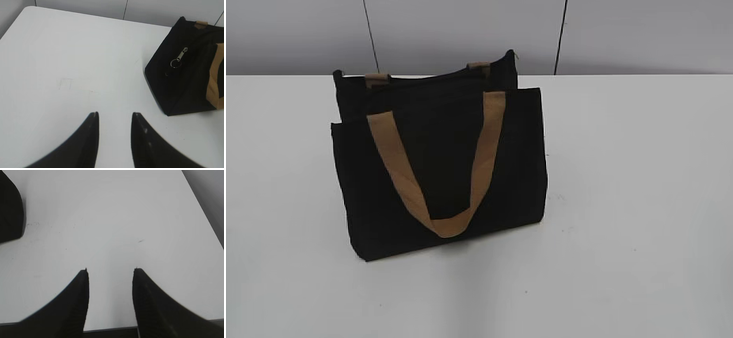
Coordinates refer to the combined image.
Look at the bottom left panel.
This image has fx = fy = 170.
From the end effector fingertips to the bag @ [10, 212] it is 36.7 cm.
